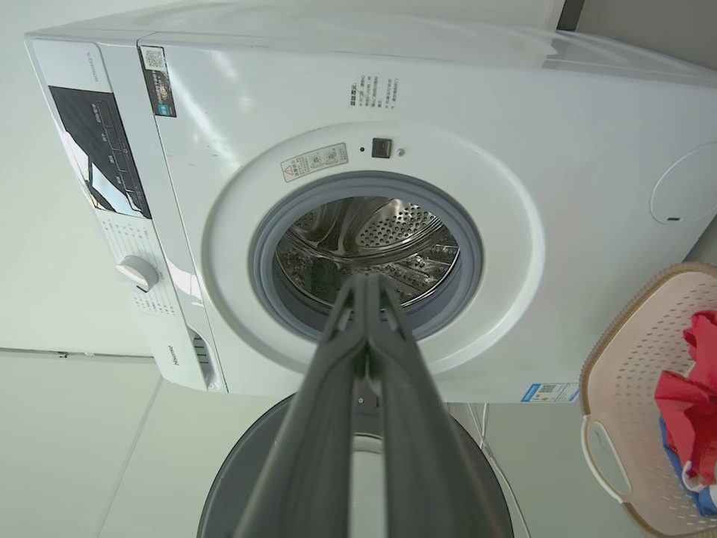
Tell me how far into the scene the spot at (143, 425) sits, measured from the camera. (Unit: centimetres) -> 110.7 centimetres
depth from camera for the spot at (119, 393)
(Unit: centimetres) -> 121.7 centimetres
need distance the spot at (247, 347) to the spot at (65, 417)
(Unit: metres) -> 0.938 metres
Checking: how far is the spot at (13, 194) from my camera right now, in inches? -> 40.0 inches
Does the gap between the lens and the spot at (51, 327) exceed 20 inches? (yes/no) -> yes
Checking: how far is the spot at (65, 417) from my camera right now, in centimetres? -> 113.0 centimetres
